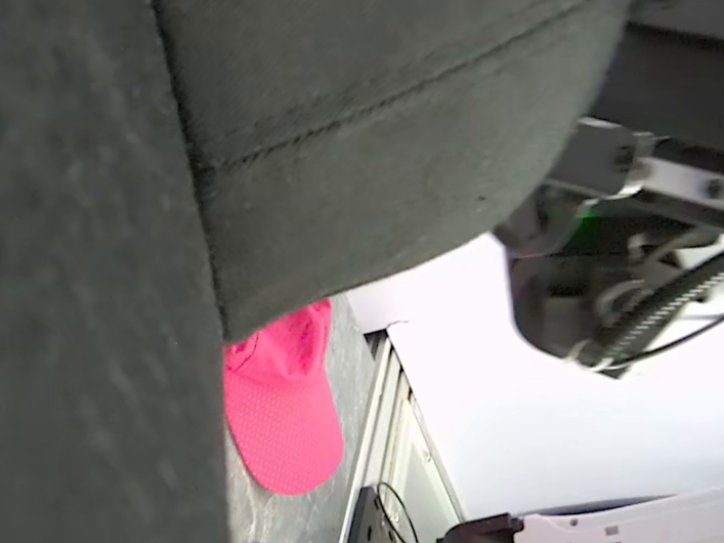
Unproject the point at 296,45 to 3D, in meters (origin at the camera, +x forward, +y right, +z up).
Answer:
(0.072, -0.007, 0.022)

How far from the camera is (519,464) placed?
0.945 meters

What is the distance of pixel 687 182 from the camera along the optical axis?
20.8 cm

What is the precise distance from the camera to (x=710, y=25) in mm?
194

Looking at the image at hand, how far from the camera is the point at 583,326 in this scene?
11.78 inches

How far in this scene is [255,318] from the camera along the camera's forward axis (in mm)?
102

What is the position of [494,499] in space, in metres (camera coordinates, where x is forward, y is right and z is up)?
(0.978, 0.151, -0.266)

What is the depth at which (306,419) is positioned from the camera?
1.831 ft

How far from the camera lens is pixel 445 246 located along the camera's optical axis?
110mm

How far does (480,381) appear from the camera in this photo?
893 millimetres

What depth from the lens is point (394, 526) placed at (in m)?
0.715
